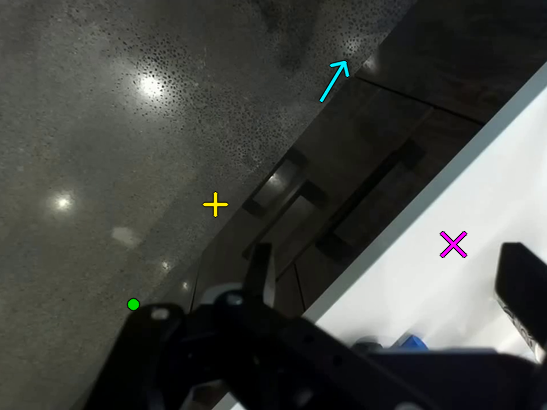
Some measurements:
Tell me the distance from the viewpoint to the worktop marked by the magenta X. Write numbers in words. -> fifty-three centimetres
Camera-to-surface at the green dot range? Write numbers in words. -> one hundred fifty-four centimetres
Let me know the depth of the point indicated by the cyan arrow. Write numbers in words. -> one hundred twenty-seven centimetres
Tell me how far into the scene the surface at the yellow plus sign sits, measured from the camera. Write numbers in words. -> one hundred forty-one centimetres
